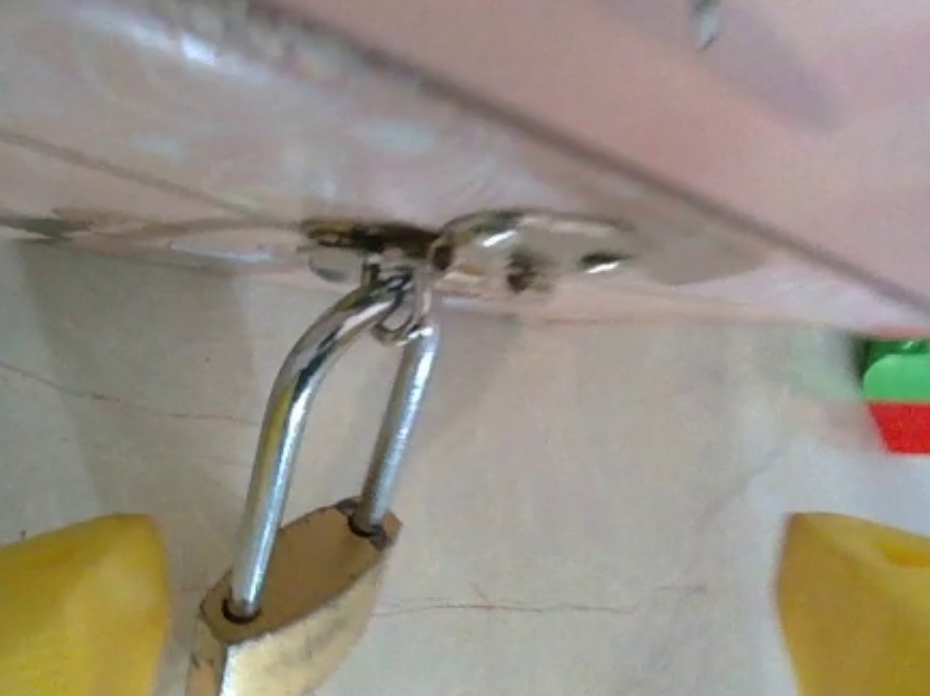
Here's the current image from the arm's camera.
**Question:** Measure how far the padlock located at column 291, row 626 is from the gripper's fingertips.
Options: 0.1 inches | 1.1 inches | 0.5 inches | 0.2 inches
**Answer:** 1.1 inches

